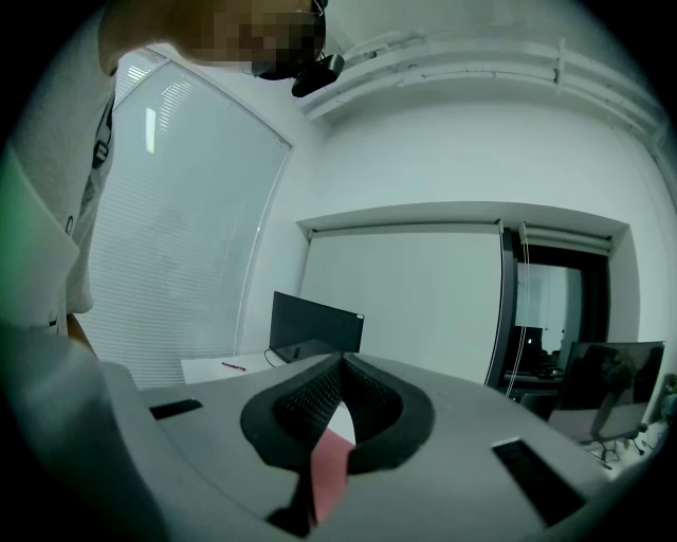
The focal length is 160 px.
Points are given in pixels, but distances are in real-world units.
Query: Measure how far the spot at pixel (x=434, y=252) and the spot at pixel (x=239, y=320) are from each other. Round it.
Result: About 131 centimeters.
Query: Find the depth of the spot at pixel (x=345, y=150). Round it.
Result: Estimated at 121 centimeters.
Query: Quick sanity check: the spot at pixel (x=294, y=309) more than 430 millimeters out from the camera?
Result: yep
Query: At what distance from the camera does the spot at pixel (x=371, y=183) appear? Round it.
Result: The spot at pixel (x=371, y=183) sits about 96 centimeters away.
